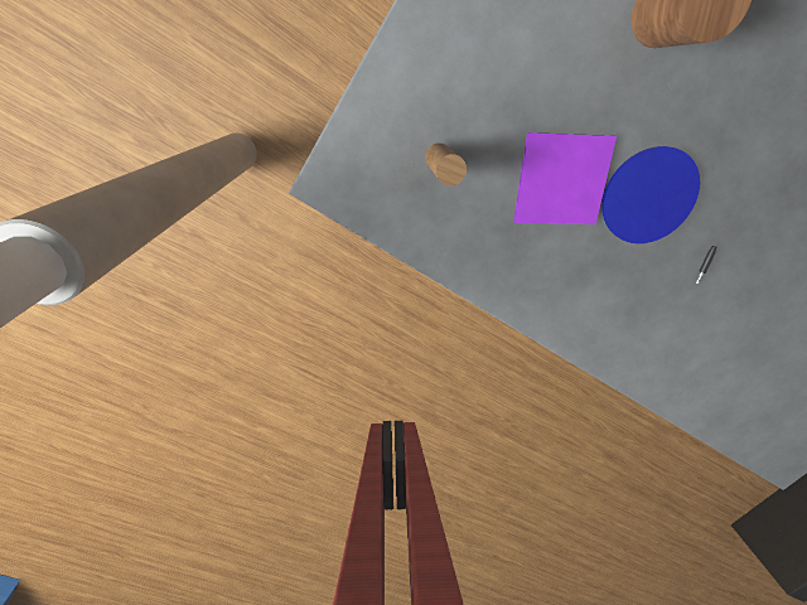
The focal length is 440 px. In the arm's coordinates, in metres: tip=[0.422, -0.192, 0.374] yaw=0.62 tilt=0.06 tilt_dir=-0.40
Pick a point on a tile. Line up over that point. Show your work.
Tile: at (563, 178)
Going straight down, the gripper lands at: (374, 178)
Error right in the picture ≈ 0.190 m
Error up in the picture ≈ -0.004 m
Picture right, in the arm's axes = (cos(yaw), sin(yaw)) = (cos(0.62), sin(0.62)) = (0.814, 0.581)
Picture up, in the arm's axes = (-sin(yaw), cos(yaw)) = (-0.581, 0.814)
Move = error right · picture right + error up · picture up = 0.190 · (0.814, 0.581) + (-0.004) · (-0.581, 0.814) = (0.157, 0.107) m
Goal = tip + move = (0.422, -0.192) + (0.157, 0.107) = (0.579, -0.085) m
Distance to move = √(0.157² + 0.107²) = 0.190 m
Lined up before the move (within 0.02 m)? 0.190 ≥ 0.02, so no
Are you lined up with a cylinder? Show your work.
Cylinder: at (445, 164)
Going straight down, the gripper lands at: (374, 178)
Error right in the picture ≈ 0.059 m
Error up in the picture ≈ 0.024 m
Picture right, in the arm's axes = (cos(yaw), sin(yaw)) = (cos(0.62), sin(0.62)) = (0.814, 0.581)
Picture up, in the arm's axes = (-sin(yaw), cos(yaw)) = (-0.581, 0.814)
Move = error right · picture right + error up · picture up = 0.059 · (0.814, 0.581) + 0.024 · (-0.581, 0.814) = (0.034, 0.054) m
Goal = tip + move = (0.422, -0.192) + (0.034, 0.054) = (0.456, -0.138) m
Distance to move = √(0.034² + 0.054²) = 0.064 m
Lined up (within 0.02 m)? 0.064 ≥ 0.02, so no
